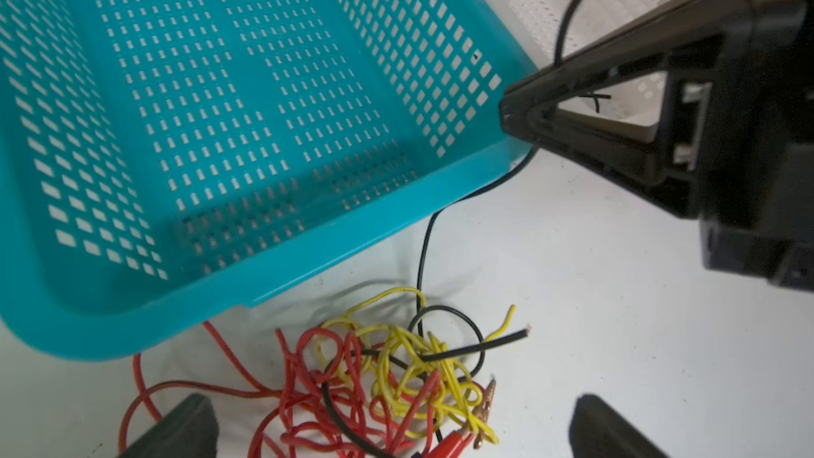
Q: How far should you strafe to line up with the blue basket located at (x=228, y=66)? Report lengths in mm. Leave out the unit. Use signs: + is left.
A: 131
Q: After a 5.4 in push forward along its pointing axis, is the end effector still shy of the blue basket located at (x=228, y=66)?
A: Yes.
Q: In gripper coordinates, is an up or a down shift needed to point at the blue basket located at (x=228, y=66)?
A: up
